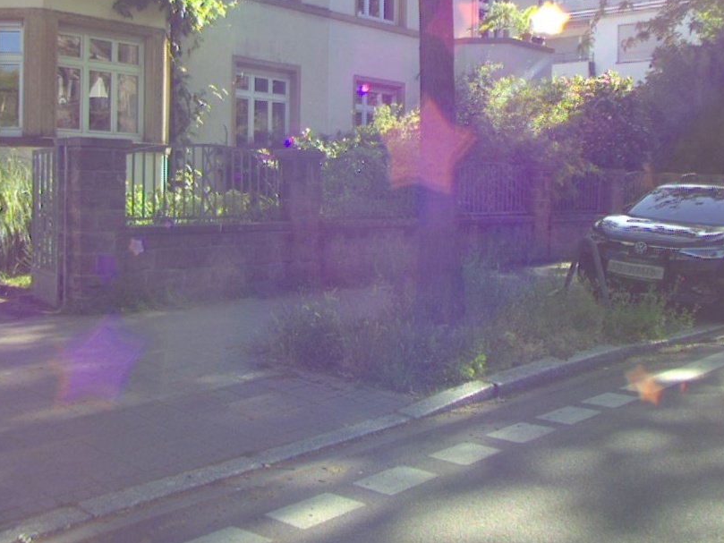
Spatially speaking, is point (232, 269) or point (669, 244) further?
point (669, 244)

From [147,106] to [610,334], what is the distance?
27.3 ft

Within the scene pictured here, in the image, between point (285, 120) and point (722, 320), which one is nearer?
point (722, 320)

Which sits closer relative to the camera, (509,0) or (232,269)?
(232,269)

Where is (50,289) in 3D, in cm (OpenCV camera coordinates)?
(-338, 21, 931)

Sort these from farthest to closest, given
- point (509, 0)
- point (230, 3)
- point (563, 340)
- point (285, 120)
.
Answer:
point (509, 0) > point (285, 120) > point (230, 3) > point (563, 340)

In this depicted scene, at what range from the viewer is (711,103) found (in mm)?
27791

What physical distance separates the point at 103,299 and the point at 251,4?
33.5 feet

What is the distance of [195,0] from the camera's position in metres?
14.2

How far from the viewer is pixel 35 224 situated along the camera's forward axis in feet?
32.1

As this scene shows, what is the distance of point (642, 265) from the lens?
1171cm

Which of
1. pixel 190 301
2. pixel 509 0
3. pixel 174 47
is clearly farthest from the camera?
pixel 509 0

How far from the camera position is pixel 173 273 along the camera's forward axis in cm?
984

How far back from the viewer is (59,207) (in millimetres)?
8925

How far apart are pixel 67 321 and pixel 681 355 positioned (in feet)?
19.0

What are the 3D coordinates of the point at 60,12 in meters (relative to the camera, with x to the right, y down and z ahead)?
(-4.51, -3.73, 12.58)

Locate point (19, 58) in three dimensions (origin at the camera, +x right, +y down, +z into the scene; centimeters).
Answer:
(-516, -308, 1261)

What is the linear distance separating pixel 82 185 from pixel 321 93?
11350mm

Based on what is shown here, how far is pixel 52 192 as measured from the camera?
917cm

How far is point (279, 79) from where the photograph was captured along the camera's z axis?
19395mm

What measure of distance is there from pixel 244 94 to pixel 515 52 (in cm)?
884

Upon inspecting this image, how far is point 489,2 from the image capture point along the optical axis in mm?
25487

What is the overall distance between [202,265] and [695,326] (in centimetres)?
548
